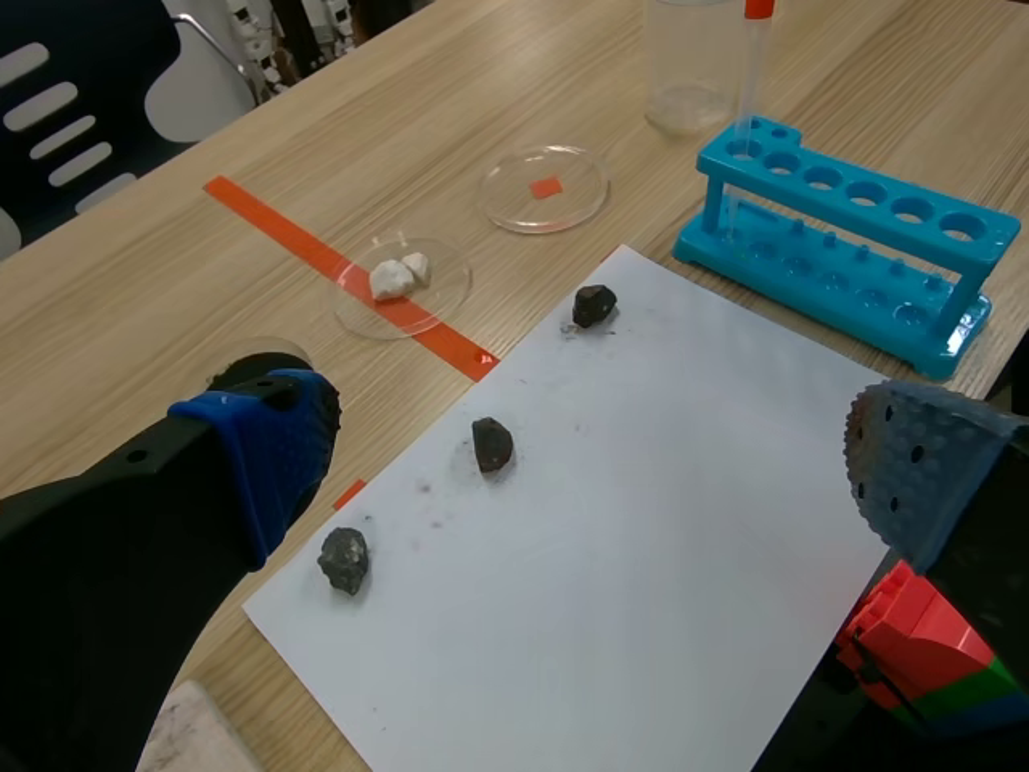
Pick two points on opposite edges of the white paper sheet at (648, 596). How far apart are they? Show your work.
Actual size ≈ 21.1 cm
Edge pixels: (463, 399), (774, 731)
Size in pixels = √((774 - 463)² + (731 - 399)²) = 455 px
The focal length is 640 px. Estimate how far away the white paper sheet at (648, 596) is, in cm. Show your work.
Distance from the camera = focal length × actual size / size in pixels = 640 × 21.1 / 455 = 29.7 cm
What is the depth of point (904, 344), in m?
0.32
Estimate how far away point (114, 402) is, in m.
0.38
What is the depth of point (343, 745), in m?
0.26
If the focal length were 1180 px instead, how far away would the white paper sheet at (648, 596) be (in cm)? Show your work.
Distance from the camera = focal length × actual size / size in pixels = 1180 × 21.1 / 455 = 54.7 cm
